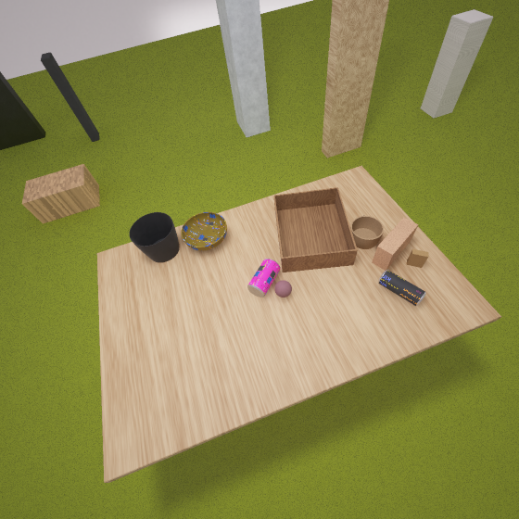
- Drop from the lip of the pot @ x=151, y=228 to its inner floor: 127 millimetres
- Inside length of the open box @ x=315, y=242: 292 millimetres
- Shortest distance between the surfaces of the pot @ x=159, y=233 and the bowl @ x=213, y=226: 15 millimetres
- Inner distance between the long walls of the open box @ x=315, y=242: 238 millimetres
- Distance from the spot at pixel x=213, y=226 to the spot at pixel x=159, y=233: 213 millimetres
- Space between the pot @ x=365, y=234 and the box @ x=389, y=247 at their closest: 23 millimetres
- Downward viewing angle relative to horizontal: 55 degrees
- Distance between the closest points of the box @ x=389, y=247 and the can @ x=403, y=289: 18 millimetres
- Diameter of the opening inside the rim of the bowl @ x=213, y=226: 167 millimetres
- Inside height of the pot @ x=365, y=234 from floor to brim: 57 millimetres
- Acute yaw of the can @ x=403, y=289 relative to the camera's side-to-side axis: 43 degrees
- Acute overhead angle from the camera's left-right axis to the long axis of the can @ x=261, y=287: 61 degrees
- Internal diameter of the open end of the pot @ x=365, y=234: 102 millimetres
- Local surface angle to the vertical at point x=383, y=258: 0 degrees
